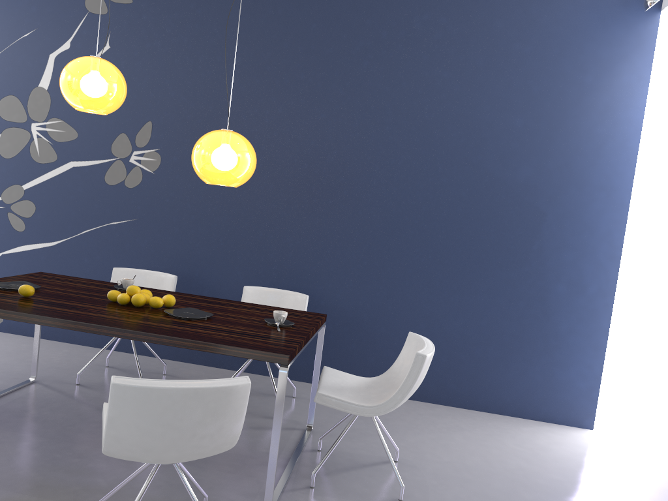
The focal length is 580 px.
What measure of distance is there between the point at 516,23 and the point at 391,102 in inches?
43.6

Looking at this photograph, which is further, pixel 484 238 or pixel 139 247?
pixel 139 247

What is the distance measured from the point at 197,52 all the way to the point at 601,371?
4118 millimetres

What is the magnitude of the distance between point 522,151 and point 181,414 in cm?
340

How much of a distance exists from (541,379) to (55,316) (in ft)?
11.5

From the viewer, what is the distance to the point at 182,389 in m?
2.04

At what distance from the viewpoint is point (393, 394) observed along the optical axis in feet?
9.82

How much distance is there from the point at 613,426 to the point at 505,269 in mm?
1573

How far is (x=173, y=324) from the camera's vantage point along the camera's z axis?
9.81 ft

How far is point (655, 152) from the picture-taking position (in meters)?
4.61

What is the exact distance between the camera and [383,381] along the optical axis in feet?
11.2

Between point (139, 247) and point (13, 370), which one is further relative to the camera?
point (139, 247)

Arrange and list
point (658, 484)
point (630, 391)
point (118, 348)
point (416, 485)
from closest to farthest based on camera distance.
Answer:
point (416, 485) < point (658, 484) < point (630, 391) < point (118, 348)

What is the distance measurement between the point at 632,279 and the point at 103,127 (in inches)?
180

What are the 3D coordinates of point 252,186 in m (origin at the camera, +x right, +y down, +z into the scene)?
(-0.67, -0.53, 4.79)

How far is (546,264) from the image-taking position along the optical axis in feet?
14.7

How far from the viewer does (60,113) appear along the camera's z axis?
4989 mm

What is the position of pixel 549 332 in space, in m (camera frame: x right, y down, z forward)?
(1.68, 0.64, 4.52)

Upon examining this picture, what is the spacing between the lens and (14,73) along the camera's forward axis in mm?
5028

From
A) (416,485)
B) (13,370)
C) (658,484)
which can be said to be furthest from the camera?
(13,370)

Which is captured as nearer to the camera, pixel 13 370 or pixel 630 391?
pixel 13 370

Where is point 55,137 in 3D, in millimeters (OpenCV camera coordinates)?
(-2416, -975, 5011)

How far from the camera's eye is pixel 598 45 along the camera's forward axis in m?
4.34
